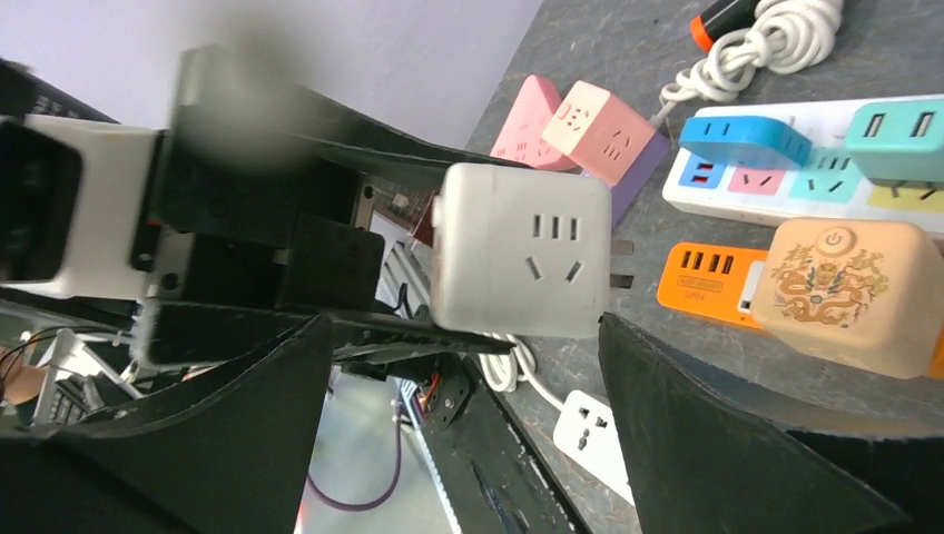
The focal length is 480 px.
1. If a tool must reach the white socket block at 519,217 from the side facing the tan plug at 851,286, is that left or right, from the camera's view?
right
2. Relative to the tan plug at 851,286, does the purple socket block at 623,191 belong to the foreground or the background of the shot?
the background
3. Of the two sideways gaps around the orange socket block at 709,272, is the gap to the left border the smaller one?
no
4. Suppose a depth-based mist overlay is applied to the picture. Which of the tan plug at 851,286 or the pink cube at 601,134 would be hidden more by the mist?
the pink cube
5. If things can only be pushed leftward in the camera's view, which of the white socket block at 519,217 or the tan plug at 851,286 should be pushed to widen the gap between them?
the white socket block
